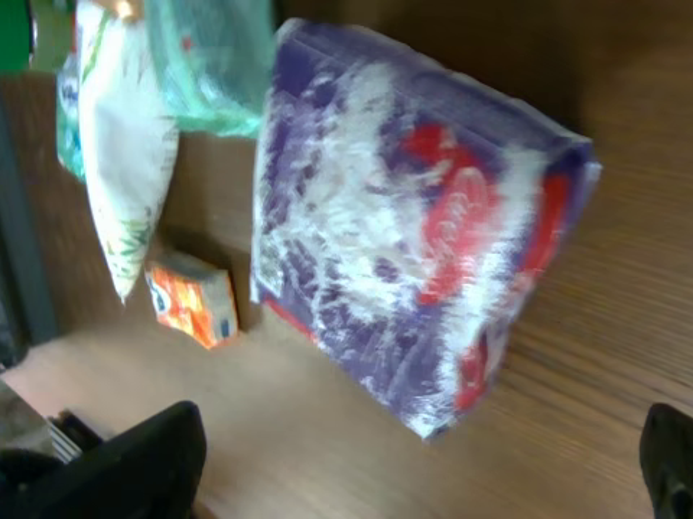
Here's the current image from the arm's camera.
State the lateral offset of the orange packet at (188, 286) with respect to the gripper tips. Approximately 14.8 centimetres to the left.
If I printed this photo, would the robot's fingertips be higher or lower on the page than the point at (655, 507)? The robot's fingertips are higher in the photo.
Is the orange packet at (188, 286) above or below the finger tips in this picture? The orange packet at (188, 286) appears above the finger tips in the picture.
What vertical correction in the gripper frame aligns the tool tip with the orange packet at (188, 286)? You'd move 6.9 centimetres down.
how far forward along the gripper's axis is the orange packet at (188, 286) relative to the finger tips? 19.1 centimetres.
